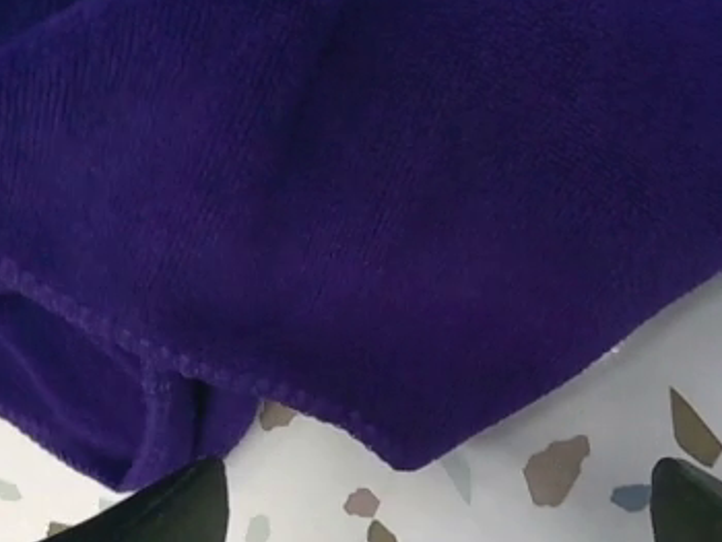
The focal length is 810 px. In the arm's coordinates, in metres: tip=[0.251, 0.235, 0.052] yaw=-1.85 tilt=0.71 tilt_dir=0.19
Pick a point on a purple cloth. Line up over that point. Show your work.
Purple cloth: pixel (151, 153)
Going straight down, the gripper lands at: (479, 441)
Error right in the image: about -0.048 m
Error up in the image: about 0.058 m
Image right, in the arm's axes = (cos(yaw), sin(yaw)) = (cos(-1.85), sin(-1.85)) = (-0.276, -0.961)
Image up, in the arm's axes = (-sin(yaw), cos(yaw)) = (0.961, -0.276)
Move = error right * image right + error up * image up = -0.048 * (-0.276, -0.961) + 0.058 * (0.961, -0.276) = (0.069, 0.030) m
New position = tip + move = (0.251, 0.235) + (0.069, 0.030) = (0.320, 0.265) m
Distance to move = sqrt(0.069^2 + 0.030^2) = 0.075 m
Already lined up (within 0.02 m)? 0.075 >= 0.02, so no
